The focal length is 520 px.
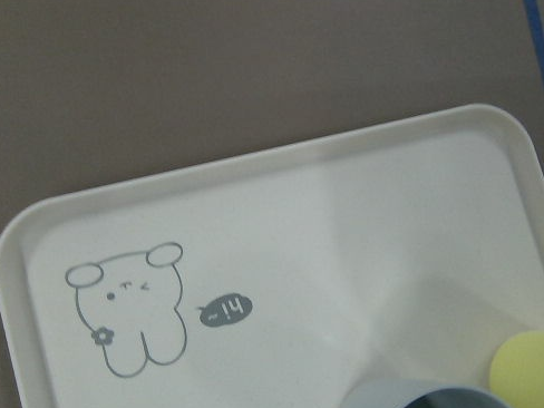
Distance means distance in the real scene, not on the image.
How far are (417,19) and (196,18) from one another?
0.14 metres

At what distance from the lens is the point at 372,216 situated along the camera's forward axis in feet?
0.99

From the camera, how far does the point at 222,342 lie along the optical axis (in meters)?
0.28

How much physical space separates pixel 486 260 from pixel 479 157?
6.4cm

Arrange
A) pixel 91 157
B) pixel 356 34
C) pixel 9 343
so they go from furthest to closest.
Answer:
pixel 356 34 → pixel 91 157 → pixel 9 343

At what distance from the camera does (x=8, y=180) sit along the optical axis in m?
0.28

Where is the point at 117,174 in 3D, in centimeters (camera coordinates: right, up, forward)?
(-8.3, 1.6, 28.6)

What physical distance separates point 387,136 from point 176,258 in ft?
0.46

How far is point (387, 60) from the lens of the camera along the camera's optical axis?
318mm

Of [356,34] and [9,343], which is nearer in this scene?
[9,343]

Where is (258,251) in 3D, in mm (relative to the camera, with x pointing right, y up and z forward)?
(-8, -26, 289)

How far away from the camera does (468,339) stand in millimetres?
302

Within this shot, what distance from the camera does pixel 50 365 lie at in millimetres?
266

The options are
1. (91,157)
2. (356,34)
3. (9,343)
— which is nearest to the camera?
(9,343)

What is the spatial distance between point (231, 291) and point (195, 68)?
128mm

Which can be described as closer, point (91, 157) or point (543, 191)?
point (91, 157)

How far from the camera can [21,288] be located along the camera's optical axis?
0.27 metres

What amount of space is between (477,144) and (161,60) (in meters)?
0.20

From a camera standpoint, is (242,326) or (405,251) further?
(405,251)

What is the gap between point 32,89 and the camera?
285 mm

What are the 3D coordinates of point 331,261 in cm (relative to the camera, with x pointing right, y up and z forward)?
(3.4, -3.3, 29.4)

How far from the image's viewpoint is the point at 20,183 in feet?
0.91

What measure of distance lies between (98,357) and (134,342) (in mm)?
19
